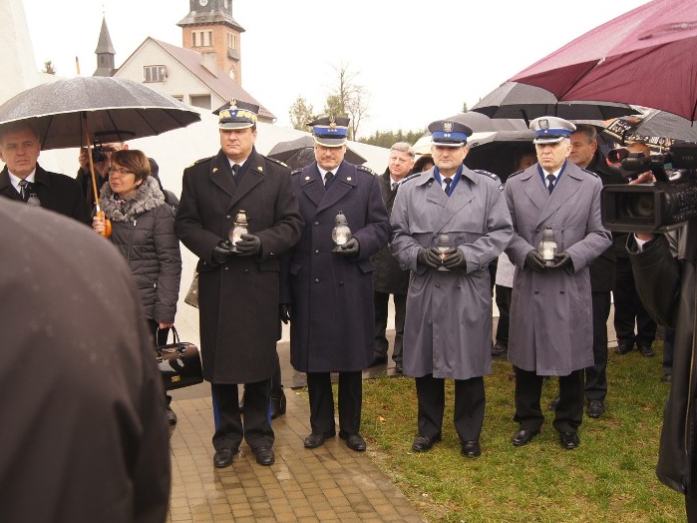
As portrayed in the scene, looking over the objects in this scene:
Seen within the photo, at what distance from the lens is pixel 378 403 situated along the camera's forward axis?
289 inches

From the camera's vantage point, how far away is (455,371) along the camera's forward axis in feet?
19.7

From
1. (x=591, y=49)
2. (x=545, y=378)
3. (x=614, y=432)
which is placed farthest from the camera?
(x=545, y=378)

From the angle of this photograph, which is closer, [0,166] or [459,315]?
[459,315]

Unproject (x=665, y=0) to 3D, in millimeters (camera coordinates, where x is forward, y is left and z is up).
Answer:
(2973, -1061, 873)

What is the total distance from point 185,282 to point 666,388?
6959mm

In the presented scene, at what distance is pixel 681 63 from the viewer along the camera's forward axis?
3916mm

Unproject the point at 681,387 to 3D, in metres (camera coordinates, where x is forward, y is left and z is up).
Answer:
(3.03, -1.13, -0.43)

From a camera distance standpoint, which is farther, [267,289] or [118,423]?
[267,289]

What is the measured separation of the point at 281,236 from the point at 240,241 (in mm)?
310

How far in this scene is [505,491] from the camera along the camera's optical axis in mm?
5383

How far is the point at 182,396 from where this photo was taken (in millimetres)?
7574

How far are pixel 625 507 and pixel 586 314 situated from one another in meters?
1.50

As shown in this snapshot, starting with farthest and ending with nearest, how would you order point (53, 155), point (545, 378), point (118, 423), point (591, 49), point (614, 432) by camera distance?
1. point (53, 155)
2. point (545, 378)
3. point (614, 432)
4. point (591, 49)
5. point (118, 423)

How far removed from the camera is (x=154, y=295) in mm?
6102

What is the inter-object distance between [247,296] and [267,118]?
189 feet

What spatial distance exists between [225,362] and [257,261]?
0.70 metres

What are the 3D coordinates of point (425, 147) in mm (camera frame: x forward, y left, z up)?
(9282, -808, 1203)

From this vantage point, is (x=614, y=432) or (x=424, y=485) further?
(x=614, y=432)

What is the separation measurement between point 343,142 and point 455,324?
1567 mm

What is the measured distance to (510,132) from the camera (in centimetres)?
1004

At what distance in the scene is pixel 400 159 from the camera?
8844 millimetres

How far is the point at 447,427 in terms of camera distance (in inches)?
263
